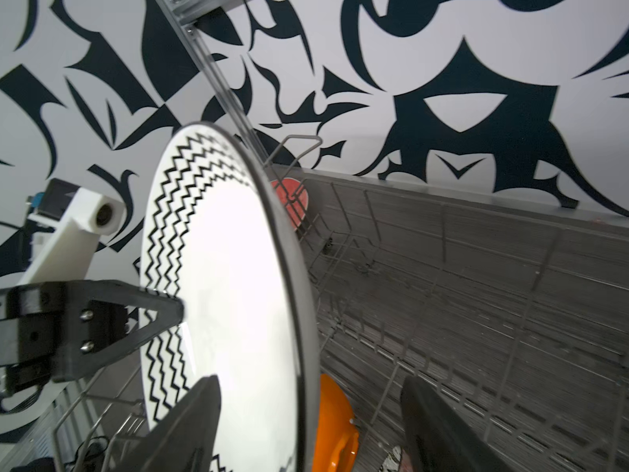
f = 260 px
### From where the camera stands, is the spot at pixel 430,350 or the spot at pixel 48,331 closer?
spot at pixel 48,331

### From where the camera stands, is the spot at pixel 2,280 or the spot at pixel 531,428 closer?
spot at pixel 531,428

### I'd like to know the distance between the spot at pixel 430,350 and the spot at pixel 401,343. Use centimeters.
4.1

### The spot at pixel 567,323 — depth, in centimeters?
33.6

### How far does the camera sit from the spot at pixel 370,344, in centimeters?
41.7

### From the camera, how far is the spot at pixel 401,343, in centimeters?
40.2

